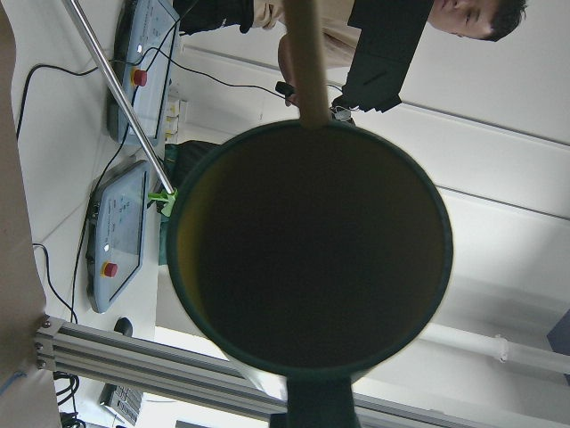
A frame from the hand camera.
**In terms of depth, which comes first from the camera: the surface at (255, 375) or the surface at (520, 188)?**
The surface at (255, 375).

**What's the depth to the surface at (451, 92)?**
About 2141 mm.

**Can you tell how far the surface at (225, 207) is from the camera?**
About 133 mm.

